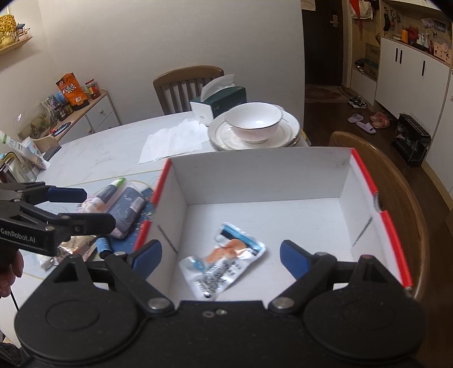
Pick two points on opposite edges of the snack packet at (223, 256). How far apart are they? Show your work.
Real size ≈ 10.9 cm
Edge pixels: (190, 287), (247, 234)
Apparent size = √((247 - 190)² + (287 - 234)²) = 78 px
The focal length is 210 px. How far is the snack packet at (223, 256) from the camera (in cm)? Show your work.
Depth = focal length · real size / apparent size = 210 · 10.9 / 78 = 29.3 cm
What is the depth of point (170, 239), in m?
0.29
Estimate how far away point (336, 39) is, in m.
1.97
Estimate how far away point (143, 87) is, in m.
1.18
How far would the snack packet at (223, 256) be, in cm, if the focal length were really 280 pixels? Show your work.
Depth = focal length · real size / apparent size = 280 · 10.9 / 78 = 39.1 cm
